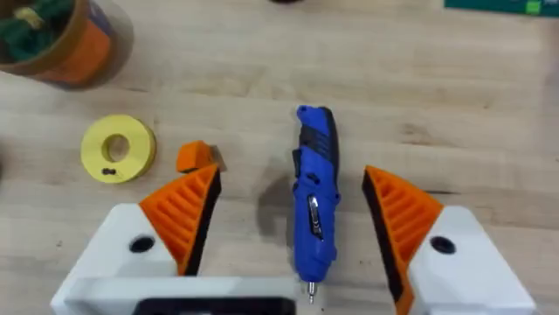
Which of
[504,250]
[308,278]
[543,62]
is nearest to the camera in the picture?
[308,278]

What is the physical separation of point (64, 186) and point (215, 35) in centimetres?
28.0

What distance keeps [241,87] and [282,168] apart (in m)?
0.122

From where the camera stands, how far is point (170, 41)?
0.439m

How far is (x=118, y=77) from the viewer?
1.419 feet

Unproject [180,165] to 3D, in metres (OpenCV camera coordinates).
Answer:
(-0.104, 0.013, 0.326)

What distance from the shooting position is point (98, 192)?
40.9 centimetres

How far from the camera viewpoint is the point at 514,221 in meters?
0.383

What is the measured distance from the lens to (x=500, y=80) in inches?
16.11

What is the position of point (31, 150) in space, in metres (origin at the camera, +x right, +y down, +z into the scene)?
(-0.331, -0.004, 0.421)

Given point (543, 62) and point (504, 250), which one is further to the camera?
point (543, 62)

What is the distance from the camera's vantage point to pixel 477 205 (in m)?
0.387

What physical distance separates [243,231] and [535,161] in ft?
1.215

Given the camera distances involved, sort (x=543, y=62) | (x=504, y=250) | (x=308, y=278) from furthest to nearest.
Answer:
(x=543, y=62)
(x=504, y=250)
(x=308, y=278)

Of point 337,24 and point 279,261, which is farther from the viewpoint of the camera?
point 337,24

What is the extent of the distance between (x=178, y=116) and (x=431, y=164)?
1.076 ft

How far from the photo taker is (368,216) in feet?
1.282

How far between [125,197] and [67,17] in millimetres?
234

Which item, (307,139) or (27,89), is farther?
(27,89)

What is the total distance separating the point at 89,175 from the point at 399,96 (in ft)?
1.356

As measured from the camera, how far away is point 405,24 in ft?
1.403

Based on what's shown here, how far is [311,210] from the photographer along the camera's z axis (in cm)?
35.3

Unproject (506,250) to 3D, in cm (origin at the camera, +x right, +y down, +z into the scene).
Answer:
(26.6, 11.6, 37.8)
